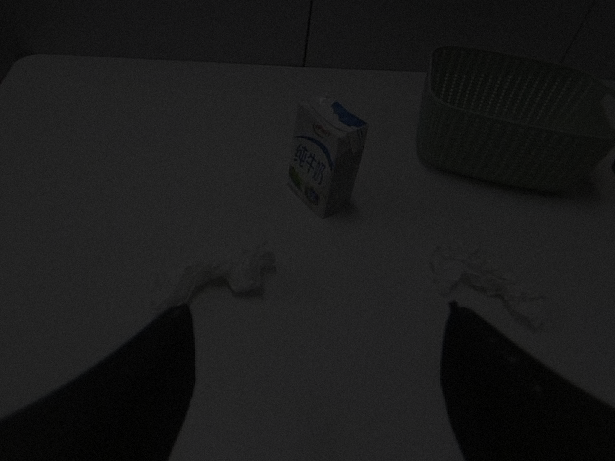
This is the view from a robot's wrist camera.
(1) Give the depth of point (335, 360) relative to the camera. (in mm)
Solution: 367 millimetres
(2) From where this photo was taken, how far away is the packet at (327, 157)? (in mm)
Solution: 427 millimetres
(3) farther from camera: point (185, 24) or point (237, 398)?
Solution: Point (185, 24)
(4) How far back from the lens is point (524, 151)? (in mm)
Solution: 484 millimetres
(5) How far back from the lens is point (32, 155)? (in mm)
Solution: 498 millimetres
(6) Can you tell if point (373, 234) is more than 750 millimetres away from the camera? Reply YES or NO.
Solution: NO
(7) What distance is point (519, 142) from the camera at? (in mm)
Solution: 477 millimetres
